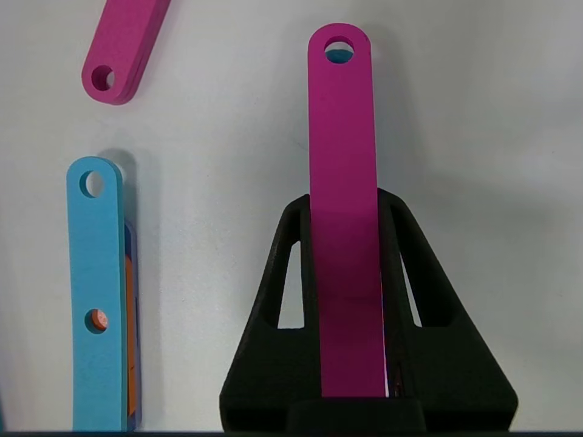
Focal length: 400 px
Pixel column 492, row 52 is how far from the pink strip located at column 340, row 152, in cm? 6.1
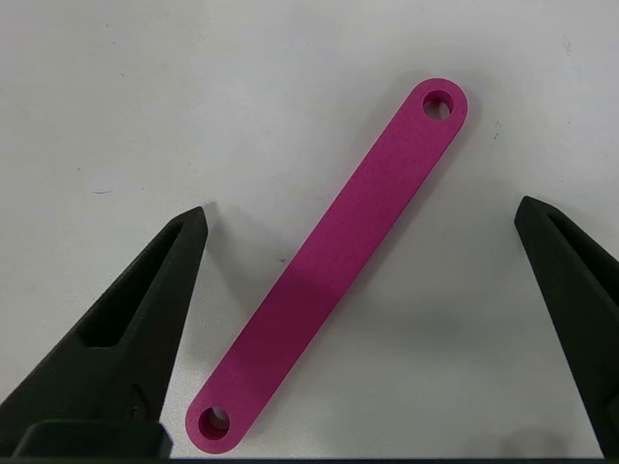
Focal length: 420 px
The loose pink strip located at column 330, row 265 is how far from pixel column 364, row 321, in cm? 2.0
